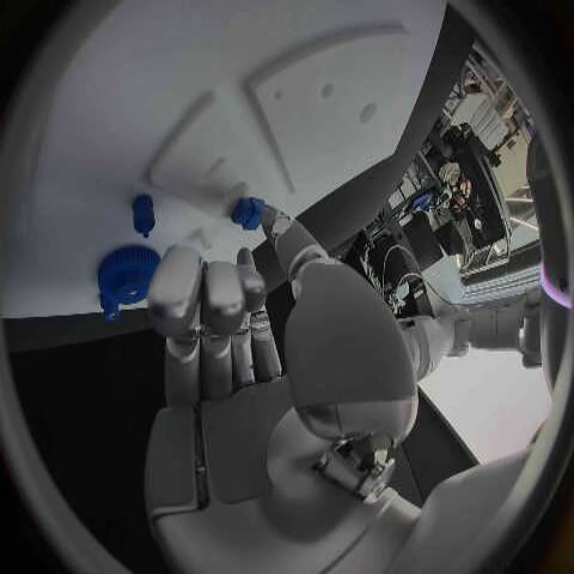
* **the spot at pixel 269,107 → the spot at pixel 217,166 length (centimetres):** 4.2
* **the spot at pixel 349,139 observed depth (centimetres):** 11.6
* **the spot at pixel 333,118 observed depth (centimetres):** 8.9
